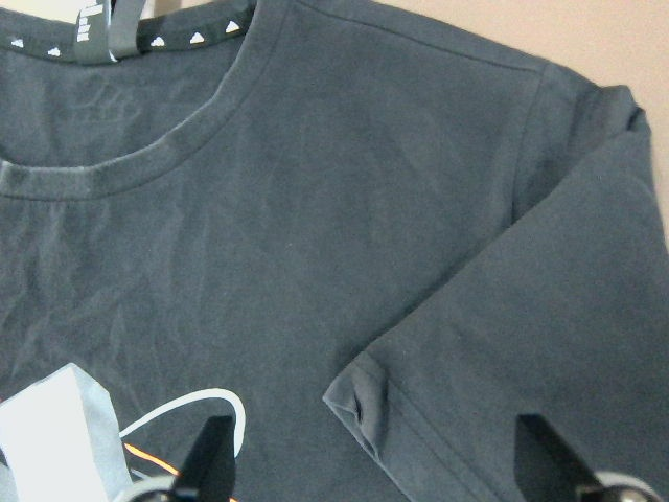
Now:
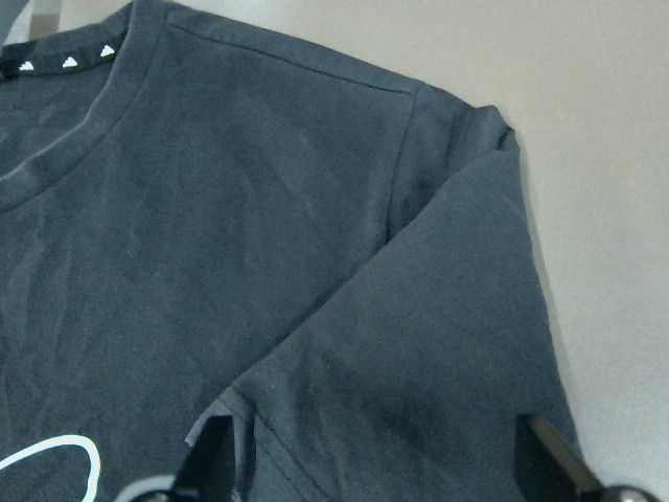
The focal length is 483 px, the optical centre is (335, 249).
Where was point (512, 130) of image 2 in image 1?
[643, 110]
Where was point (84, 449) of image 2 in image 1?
[229, 402]
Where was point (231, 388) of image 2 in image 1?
[365, 353]
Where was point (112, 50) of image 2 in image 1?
[237, 26]
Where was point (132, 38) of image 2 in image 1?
[260, 14]
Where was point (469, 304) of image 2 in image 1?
[603, 283]
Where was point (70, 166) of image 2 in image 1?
[204, 140]
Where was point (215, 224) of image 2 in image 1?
[343, 198]
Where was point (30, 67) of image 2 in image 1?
[161, 43]
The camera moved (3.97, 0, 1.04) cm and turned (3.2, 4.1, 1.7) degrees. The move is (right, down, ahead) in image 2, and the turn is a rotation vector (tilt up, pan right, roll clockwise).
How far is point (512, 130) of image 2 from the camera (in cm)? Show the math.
Match in image 1: (643, 110)
Lens distortion: small
Without the rotation = (643, 110) rotated by (-3.2, -4.1, -1.7) degrees = (589, 136)
Disparity in x = 589 - 512 = 77 px
Pixels from centre = 589 - 335 = 254 px
Depth = (focal length * move right - pixels from centre * move ahead) / disparity = (483 * 3.97 - 254 * 1.04) / 77 = (1917.51 - 264.16) / 77 = 1653.35 / 77 = 21.5 cm
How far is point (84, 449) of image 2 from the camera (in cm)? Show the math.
Match in image 1: (229, 402)
Lens distortion: small
Without the rotation = (229, 402) rotated by (-3.2, -4.1, -1.7) degrees = (195, 439)
Disparity in x = 195 - 84 = 111 px
Pixels from centre = 195 - 335 = -140 px
Depth = (focal length * move right - pixels from centre * move ahead) / disparity = (483 * 3.97 - (-140) * 1.04) / 111 = (1917.51 - (-145.6)) / 111 = 2063.11 / 111 = 18.6 cm
